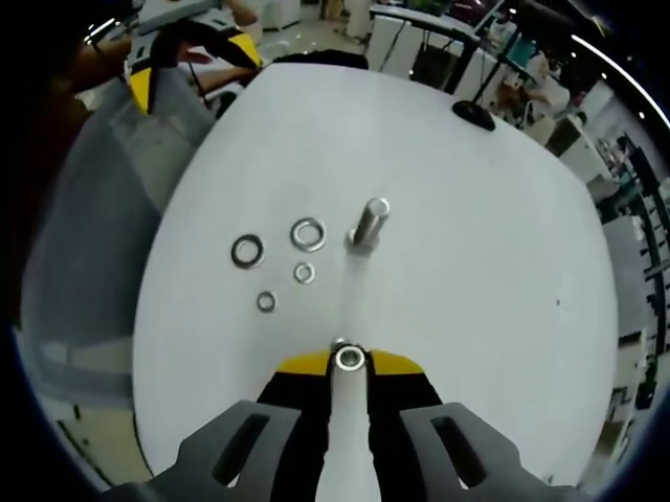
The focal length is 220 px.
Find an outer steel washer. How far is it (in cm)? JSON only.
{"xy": [306, 246], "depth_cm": 21.1}
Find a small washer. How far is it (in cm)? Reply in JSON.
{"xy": [247, 240], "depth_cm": 20.6}
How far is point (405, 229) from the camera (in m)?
0.23
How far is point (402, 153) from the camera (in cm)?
27.2
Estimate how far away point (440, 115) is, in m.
0.33
